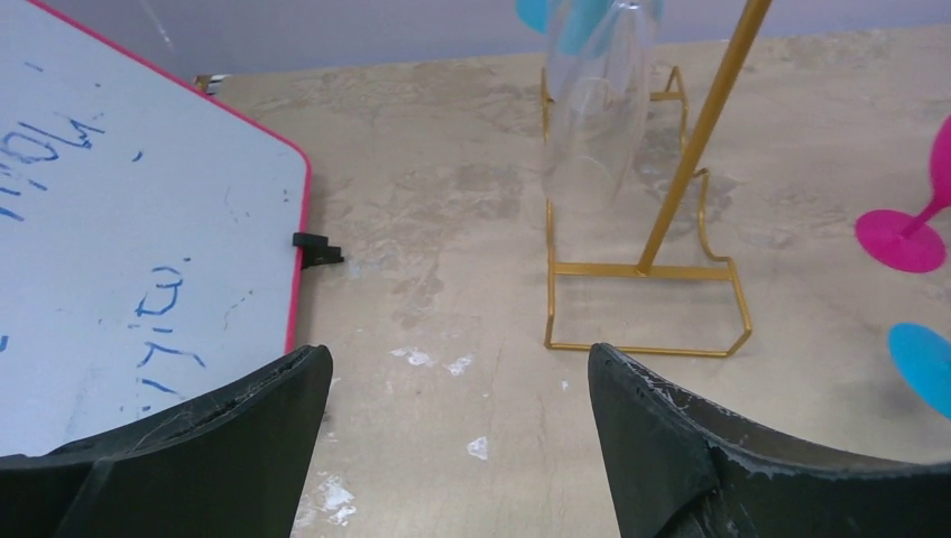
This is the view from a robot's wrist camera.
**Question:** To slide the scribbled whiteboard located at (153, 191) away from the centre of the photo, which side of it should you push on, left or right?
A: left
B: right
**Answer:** B

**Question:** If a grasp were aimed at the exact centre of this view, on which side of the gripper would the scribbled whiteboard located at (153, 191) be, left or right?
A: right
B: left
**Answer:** B

